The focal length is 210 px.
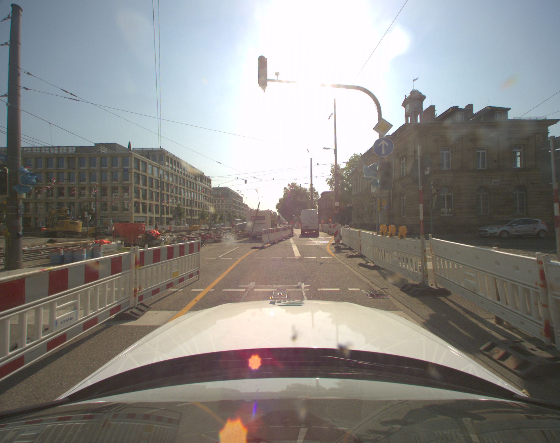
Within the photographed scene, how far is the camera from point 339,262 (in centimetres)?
741

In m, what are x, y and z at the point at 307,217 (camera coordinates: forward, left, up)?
(21.84, -2.44, 0.26)

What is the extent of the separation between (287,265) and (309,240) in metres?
9.08

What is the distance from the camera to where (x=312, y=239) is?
16.6 m

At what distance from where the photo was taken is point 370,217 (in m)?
30.7

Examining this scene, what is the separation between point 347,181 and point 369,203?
1126 inches

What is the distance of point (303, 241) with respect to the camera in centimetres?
1559

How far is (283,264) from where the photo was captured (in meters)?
7.37

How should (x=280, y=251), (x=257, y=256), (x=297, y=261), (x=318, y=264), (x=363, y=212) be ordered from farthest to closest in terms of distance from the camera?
(x=363, y=212) > (x=280, y=251) > (x=257, y=256) > (x=297, y=261) > (x=318, y=264)

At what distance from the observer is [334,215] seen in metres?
68.2

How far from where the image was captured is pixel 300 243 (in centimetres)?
1382

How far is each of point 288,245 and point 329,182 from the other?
54.2 m

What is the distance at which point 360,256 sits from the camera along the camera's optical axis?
8361 millimetres

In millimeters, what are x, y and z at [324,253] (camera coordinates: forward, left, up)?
(9652, -1862, -1496)

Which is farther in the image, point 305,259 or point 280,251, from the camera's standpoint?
point 280,251

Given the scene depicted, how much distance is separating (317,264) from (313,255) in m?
1.89

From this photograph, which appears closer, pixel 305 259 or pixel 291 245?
pixel 305 259

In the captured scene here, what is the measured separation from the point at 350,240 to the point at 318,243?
3115mm

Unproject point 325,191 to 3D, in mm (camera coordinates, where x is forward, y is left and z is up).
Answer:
(74083, -14806, 10083)

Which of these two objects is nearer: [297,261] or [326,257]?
[297,261]

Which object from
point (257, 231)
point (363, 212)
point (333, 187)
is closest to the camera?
point (257, 231)

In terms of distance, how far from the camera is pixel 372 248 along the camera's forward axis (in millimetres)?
7271

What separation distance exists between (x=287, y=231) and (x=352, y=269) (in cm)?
1165
